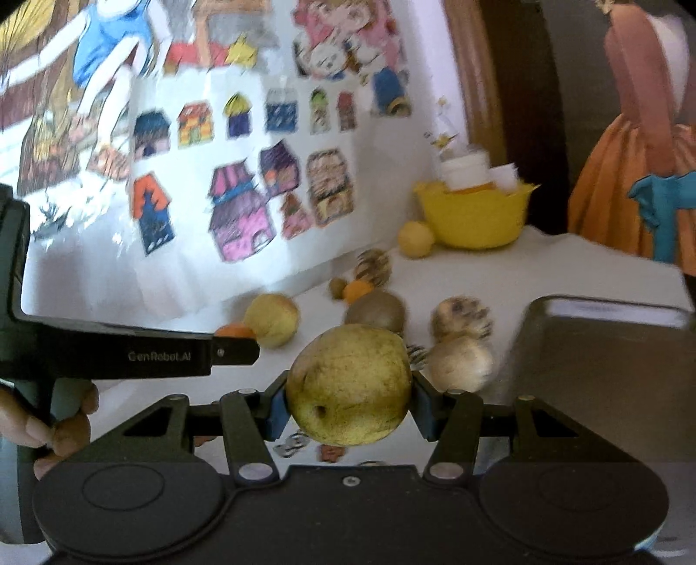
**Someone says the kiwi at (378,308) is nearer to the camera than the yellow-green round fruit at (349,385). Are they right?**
No.

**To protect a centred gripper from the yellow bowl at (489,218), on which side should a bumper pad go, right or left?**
Right.

